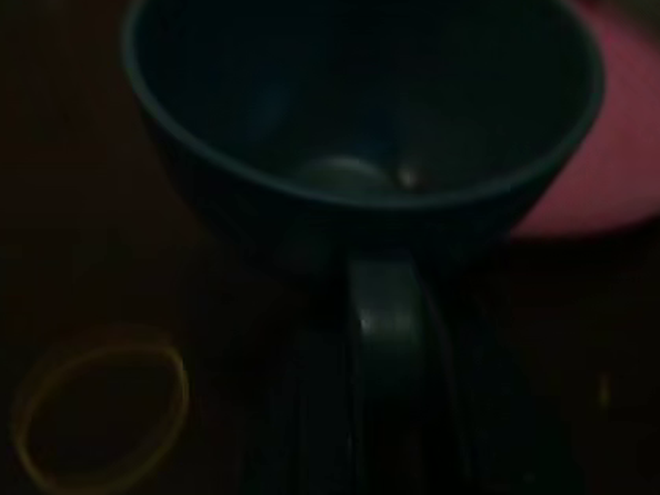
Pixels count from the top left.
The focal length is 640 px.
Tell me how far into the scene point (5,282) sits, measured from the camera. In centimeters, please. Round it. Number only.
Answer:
18
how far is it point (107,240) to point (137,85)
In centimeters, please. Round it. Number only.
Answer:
9
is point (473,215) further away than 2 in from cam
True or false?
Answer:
True.
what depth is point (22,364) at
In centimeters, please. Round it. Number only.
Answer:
16
